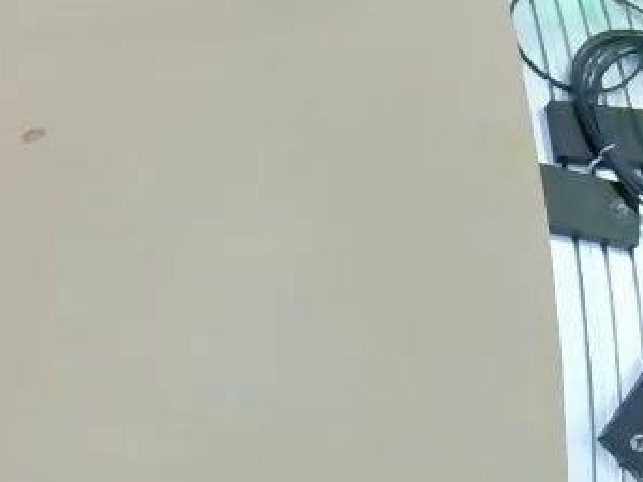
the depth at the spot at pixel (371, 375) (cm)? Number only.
47.8
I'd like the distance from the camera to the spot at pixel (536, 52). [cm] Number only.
75.9
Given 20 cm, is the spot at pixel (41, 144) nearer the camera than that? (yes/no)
No.
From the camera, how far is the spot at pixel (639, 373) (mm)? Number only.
659
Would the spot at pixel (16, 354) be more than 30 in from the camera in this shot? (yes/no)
No.
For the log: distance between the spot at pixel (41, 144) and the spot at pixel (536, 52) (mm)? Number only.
499
